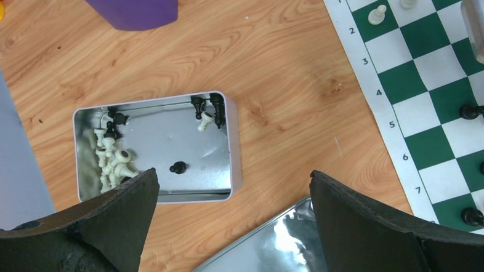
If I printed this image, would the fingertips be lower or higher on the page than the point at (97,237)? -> Higher.
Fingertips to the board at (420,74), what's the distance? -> About 24.8 cm.
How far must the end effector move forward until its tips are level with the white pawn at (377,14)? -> About 19.7 cm.
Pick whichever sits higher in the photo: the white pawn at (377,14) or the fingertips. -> The white pawn at (377,14).
